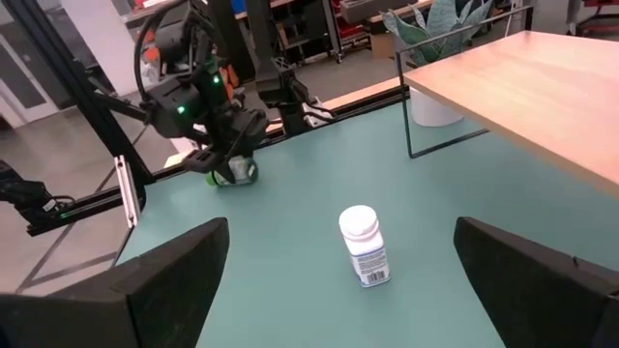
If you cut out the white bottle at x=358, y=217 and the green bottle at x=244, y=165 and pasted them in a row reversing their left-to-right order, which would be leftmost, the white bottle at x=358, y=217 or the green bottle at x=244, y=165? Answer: the white bottle
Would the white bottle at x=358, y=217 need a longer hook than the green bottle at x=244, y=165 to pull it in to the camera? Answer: no
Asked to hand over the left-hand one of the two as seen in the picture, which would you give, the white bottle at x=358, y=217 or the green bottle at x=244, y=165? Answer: the green bottle
